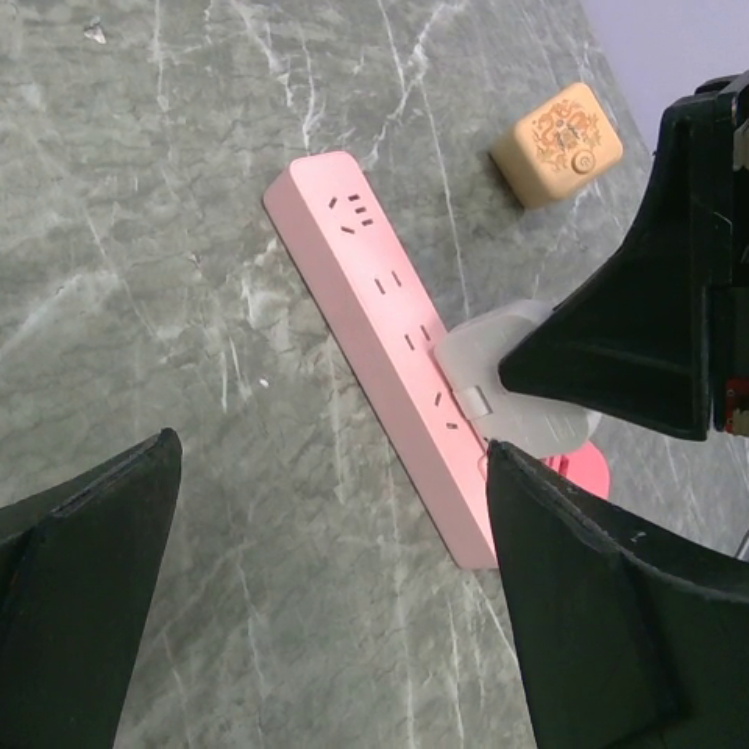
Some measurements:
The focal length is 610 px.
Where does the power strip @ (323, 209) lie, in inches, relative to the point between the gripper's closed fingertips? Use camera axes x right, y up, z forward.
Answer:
[-0.3, 3.5, 4.4]
